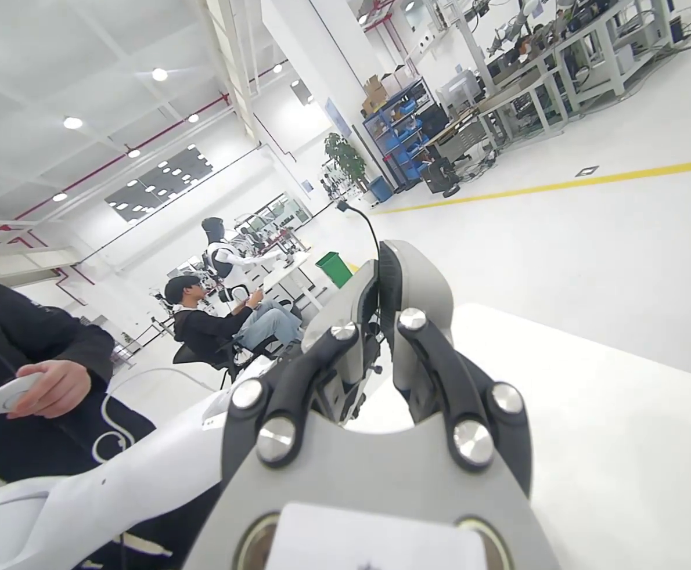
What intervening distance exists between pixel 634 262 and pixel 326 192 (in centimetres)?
594.1

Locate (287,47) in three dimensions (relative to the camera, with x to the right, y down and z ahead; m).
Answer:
(-0.920, -3.842, 3.921)

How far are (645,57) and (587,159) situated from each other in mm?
1691

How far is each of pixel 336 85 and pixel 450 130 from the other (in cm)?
202.1

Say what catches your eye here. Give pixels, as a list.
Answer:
- zip tie (369, 224)

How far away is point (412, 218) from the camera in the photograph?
3527 mm

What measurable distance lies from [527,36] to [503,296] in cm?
362.8

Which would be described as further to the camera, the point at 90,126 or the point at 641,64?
the point at 90,126

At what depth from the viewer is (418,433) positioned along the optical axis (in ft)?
0.210

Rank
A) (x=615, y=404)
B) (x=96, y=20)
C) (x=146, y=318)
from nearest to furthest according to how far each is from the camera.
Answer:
1. (x=615, y=404)
2. (x=96, y=20)
3. (x=146, y=318)

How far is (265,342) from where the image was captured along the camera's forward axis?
2.392 metres

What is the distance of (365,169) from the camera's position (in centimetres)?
530.2

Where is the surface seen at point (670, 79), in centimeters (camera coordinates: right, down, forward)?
(300.7, -189.6, 182.1)

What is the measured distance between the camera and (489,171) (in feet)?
10.008

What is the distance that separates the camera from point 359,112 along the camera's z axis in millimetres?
4130

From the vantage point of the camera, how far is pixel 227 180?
6.006 m

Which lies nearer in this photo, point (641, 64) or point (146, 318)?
point (641, 64)

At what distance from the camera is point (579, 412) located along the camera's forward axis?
32.2 centimetres
